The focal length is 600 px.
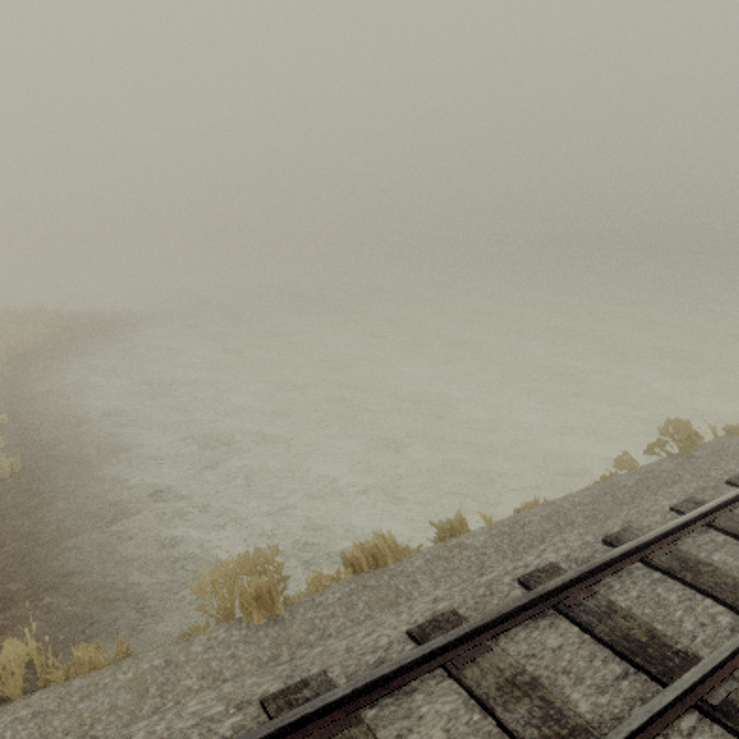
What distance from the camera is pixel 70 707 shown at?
536 centimetres

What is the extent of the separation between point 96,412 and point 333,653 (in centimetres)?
1118

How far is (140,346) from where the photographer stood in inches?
857

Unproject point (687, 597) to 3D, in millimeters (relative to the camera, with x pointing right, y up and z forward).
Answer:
(3322, -2383, 5892)

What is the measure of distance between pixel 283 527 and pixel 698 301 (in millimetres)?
33173

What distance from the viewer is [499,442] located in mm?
13063

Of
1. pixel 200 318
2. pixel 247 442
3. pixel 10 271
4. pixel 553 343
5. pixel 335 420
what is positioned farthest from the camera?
pixel 10 271

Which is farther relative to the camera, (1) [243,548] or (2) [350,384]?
(2) [350,384]

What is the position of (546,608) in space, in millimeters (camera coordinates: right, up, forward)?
(1764, -2368, 5777)

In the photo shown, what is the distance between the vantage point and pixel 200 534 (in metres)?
9.32

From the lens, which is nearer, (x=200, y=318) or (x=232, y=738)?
(x=232, y=738)

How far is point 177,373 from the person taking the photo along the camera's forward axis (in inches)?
728

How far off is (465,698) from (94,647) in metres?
3.93

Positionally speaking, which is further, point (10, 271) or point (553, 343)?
point (10, 271)

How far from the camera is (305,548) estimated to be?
891cm

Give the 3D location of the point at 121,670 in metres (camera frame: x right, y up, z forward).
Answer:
(-2.18, -2.71, 5.78)

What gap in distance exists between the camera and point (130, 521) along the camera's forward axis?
32.0ft

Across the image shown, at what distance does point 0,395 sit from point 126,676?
41.9 ft

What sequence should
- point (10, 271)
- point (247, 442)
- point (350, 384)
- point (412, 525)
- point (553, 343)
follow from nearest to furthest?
point (412, 525) < point (247, 442) < point (350, 384) < point (553, 343) < point (10, 271)

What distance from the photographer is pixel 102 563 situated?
340 inches
